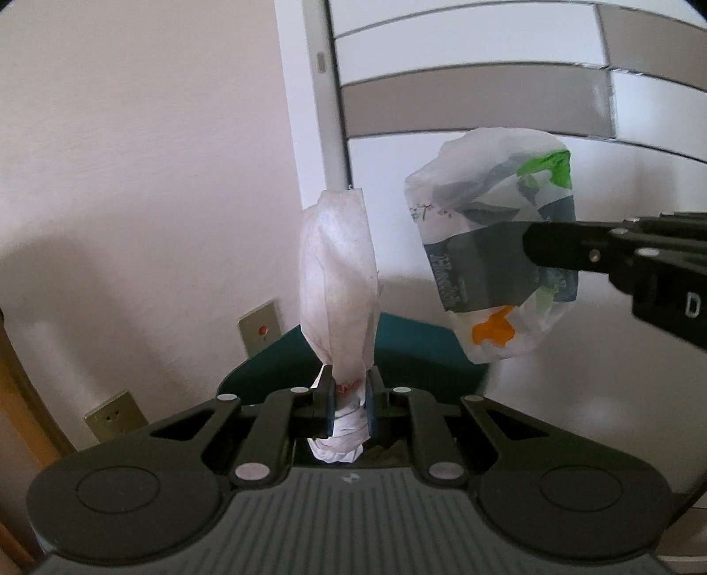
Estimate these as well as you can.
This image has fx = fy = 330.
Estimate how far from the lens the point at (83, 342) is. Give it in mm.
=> 327 mm
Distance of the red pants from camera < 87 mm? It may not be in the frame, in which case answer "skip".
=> skip
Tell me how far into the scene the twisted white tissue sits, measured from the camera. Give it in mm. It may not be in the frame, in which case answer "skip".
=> 115 mm
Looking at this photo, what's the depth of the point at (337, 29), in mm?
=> 455 mm
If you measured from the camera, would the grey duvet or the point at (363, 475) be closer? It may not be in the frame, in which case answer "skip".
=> skip
